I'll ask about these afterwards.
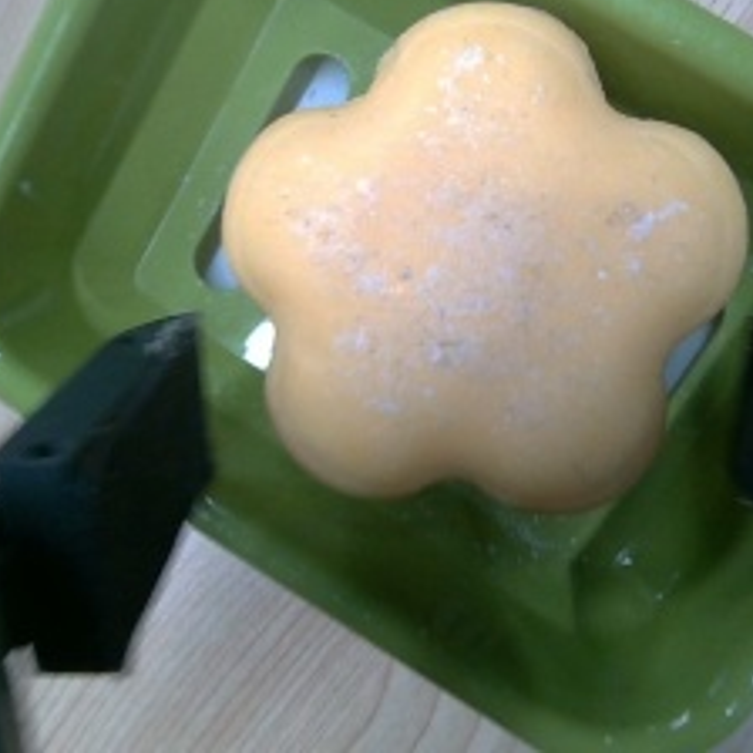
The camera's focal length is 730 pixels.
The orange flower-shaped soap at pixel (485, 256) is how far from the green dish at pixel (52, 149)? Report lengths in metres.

0.068

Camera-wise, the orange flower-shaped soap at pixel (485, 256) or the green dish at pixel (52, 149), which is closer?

orange flower-shaped soap

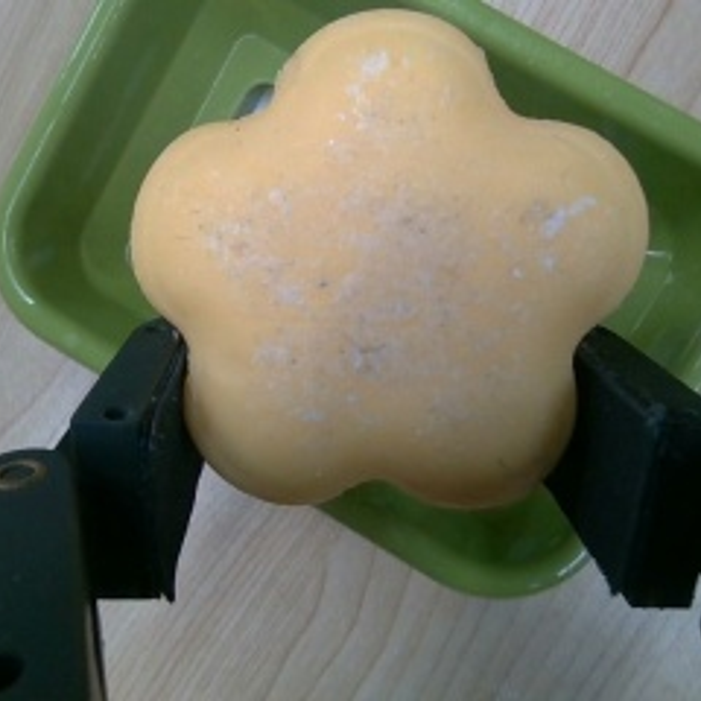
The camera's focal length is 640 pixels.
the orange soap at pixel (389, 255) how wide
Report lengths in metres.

0.054

